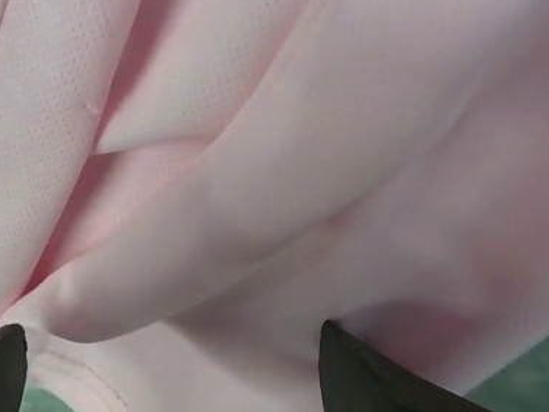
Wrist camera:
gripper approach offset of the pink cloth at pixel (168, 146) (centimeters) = 3
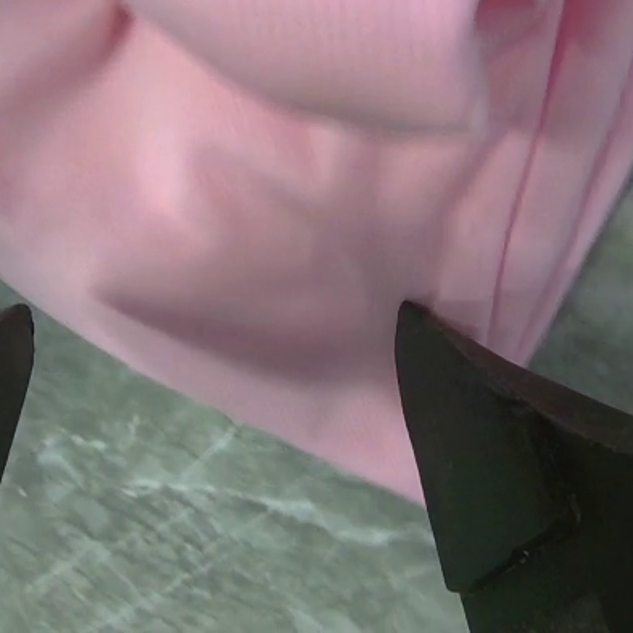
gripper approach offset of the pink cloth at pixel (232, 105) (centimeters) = 3
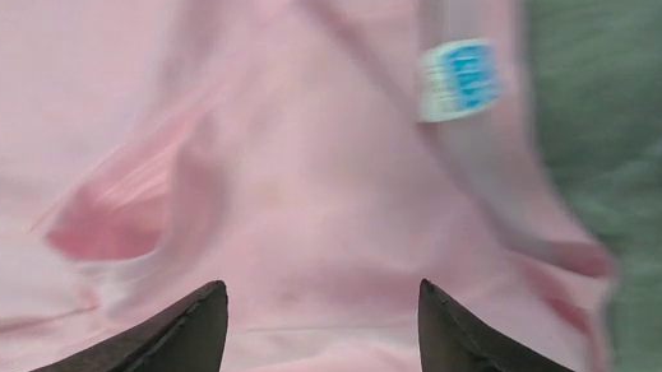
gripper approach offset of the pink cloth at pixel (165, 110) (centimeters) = 8
